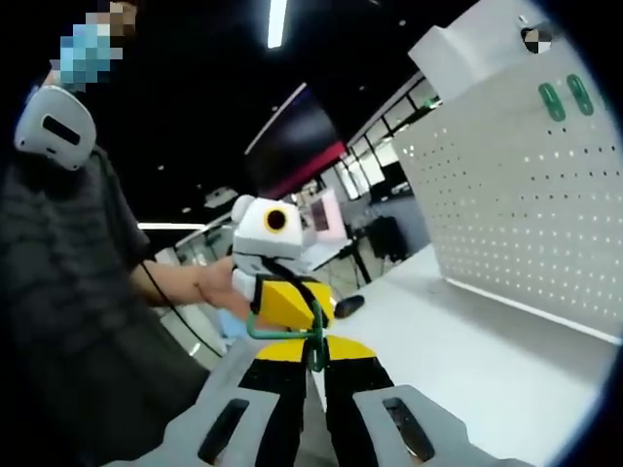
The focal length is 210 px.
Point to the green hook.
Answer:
[286, 335]

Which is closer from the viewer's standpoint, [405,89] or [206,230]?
[405,89]

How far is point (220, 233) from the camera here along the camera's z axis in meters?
5.294

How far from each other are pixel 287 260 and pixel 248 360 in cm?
21.4

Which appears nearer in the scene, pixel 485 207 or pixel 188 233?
pixel 485 207

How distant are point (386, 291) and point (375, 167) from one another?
5237 millimetres

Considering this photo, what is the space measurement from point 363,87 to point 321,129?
3115 mm

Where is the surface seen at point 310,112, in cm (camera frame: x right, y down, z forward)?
(-2.0, -47.8, 65.8)

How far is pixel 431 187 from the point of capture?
365 millimetres

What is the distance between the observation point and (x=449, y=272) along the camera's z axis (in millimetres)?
425

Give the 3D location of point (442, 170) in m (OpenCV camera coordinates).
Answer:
(0.235, -0.131, 0.314)

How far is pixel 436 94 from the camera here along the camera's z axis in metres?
2.372

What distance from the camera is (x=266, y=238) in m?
0.210

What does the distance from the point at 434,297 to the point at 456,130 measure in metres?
0.366

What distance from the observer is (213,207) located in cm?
514.7

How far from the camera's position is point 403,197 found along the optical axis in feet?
7.491

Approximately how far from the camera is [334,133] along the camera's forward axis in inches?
25.30

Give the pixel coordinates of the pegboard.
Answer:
(526, 195)
